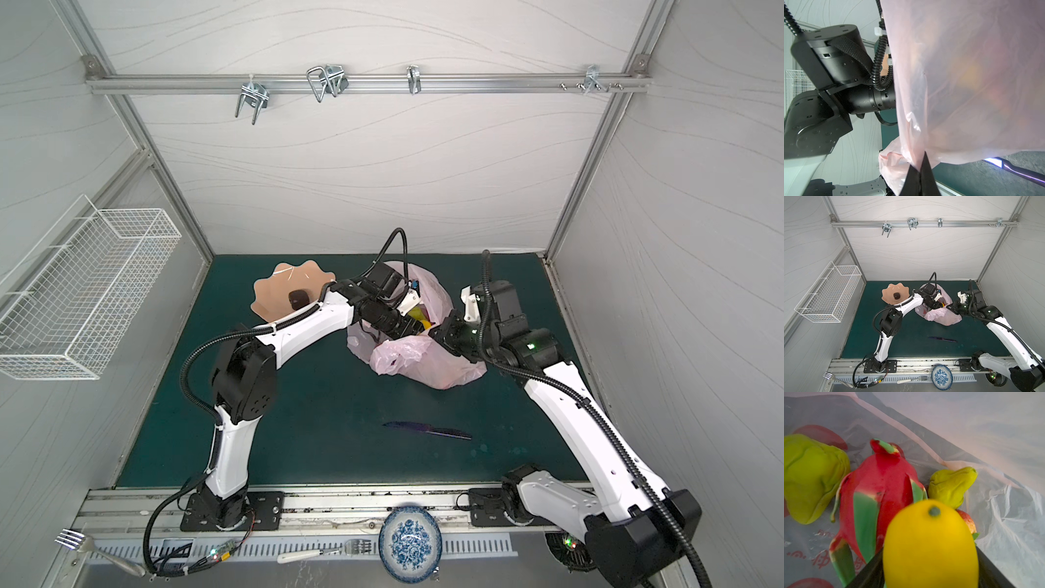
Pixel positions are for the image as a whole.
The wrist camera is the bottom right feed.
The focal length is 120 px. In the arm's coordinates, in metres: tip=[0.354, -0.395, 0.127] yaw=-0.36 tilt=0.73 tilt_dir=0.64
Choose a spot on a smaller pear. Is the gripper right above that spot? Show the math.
Smaller pear: at (950, 485)
Spot straight below the gripper: (928, 556)
Gap right in the image ≈ 0.063 m
Gap up in the image ≈ 0.064 m
Image right, in the arm's axes = (cos(yaw), sin(yaw)) = (cos(-0.36), sin(-0.36)) = (0.936, -0.352)
Image up, in the arm's axes = (-sin(yaw), cos(yaw)) = (0.352, 0.936)
Move = gap right · image right + gap up · image up = 0.063 · (0.936, -0.352) + 0.064 · (0.352, 0.936) = (0.081, 0.038) m
Target = tip + move = (0.354, -0.395) + (0.081, 0.038) = (0.435, -0.357) m
Distance to move = √(0.081² + 0.038²) = 0.089 m
Lined up (within 0.02 m)? 0.089 ≥ 0.02, so no
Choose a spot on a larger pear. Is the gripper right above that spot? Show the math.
Larger pear: at (805, 477)
Spot straight below the gripper: (928, 556)
Gap right in the image ≈ -0.100 m
Gap up in the image ≈ 0.064 m
Image right, in the arm's axes = (cos(yaw), sin(yaw)) = (cos(-0.36), sin(-0.36)) = (0.936, -0.352)
Image up, in the arm's axes = (-sin(yaw), cos(yaw)) = (0.352, 0.936)
Move = gap right · image right + gap up · image up = -0.100 · (0.936, -0.352) + 0.064 · (0.352, 0.936) = (-0.071, 0.095) m
Target = tip + move = (0.354, -0.395) + (-0.071, 0.095) = (0.283, -0.300) m
Distance to move = √((-0.071)² + 0.095²) = 0.119 m
Lined up (within 0.02 m)? 0.119 ≥ 0.02, so no
